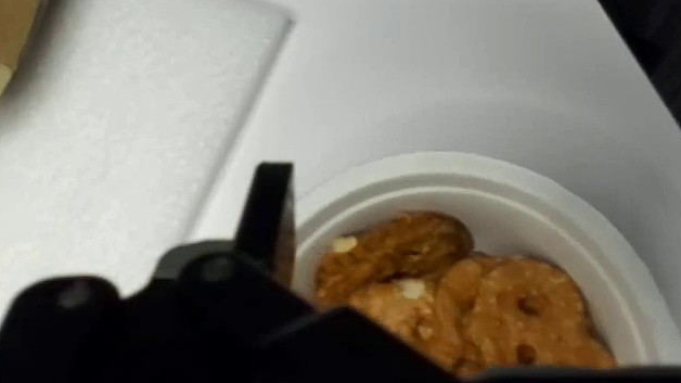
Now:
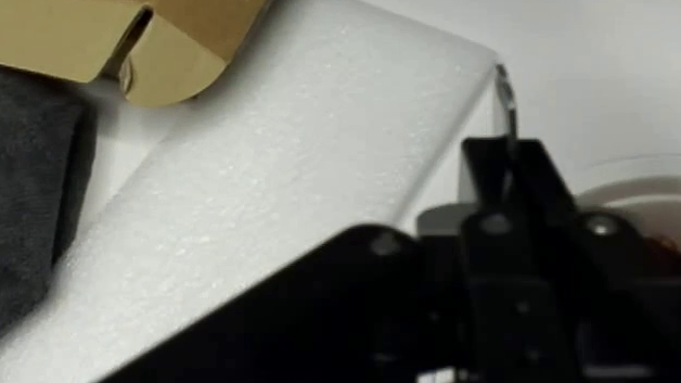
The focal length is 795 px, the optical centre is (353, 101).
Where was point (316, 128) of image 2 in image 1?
[120, 116]
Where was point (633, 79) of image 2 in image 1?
[424, 22]
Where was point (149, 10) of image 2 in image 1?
out of view
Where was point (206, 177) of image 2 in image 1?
[21, 181]
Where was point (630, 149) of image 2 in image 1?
[419, 100]
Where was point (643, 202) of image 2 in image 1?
[394, 195]
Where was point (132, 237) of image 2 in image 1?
out of view
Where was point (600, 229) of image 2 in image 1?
on the gripper
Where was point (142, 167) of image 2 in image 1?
out of view
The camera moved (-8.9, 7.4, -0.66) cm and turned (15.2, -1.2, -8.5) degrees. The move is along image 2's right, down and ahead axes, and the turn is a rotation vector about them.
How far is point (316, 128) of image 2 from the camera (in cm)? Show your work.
In image 1: (120, 116)
Lens distortion: small
With the camera's turn undone = (120, 116) rotated by (-15.2, 1.2, 8.5) degrees = (114, 296)
Shift in x = 114 − 316 = -202 px
Pixels from centre = 114 − 353 = -239 px
Depth = (focal length × move right − pixels from centre × move ahead) / shift = (795 × (-8.9) − (-239) × (-0.66)) / (-202) = (-7075.5 − 157.74) / (-202) = -7233.24 / (-202) = 35.8 cm
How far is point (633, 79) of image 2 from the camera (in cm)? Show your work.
In image 1: (424, 22)
Lens distortion: small
With the camera's turn undone = (424, 22) rotated by (-15.2, 1.2, 8.5) degrees = (437, 247)
Shift in x = 437 − 633 = -196 px
Pixels from centre = 437 − 353 = 84 px
Depth = (focal length × move right − pixels from centre × move ahead) / shift = (795 × (-8.9) − 84 × (-0.66)) / (-196) = (-7075.5 − (-55.44)) / (-196) = -7020.06 / (-196) = 35.8 cm
